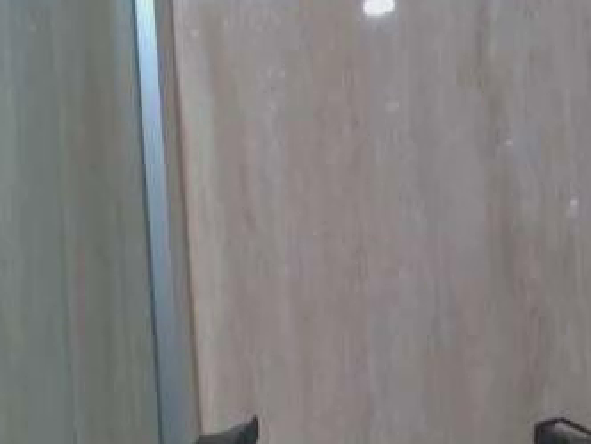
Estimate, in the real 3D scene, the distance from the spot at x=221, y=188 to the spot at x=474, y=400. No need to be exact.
30 cm
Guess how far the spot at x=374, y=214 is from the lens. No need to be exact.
57 cm
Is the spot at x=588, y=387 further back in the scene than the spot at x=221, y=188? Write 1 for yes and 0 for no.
0
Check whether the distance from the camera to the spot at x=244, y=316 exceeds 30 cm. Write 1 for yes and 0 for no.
1
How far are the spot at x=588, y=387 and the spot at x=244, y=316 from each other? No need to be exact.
35 cm
